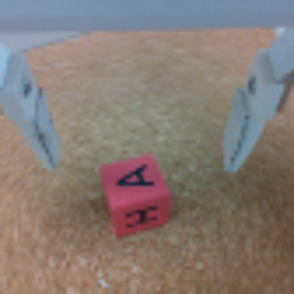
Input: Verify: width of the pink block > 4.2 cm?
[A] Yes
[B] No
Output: B
